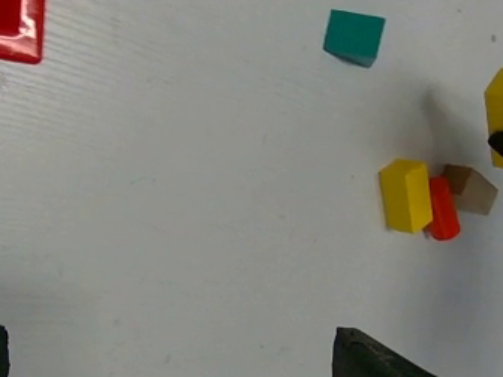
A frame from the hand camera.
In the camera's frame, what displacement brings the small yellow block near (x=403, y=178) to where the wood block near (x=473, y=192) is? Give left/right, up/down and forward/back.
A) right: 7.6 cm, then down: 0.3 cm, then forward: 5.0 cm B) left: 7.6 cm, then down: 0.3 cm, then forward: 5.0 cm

A

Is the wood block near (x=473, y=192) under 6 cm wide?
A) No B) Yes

B

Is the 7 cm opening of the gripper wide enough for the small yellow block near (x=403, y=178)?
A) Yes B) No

A

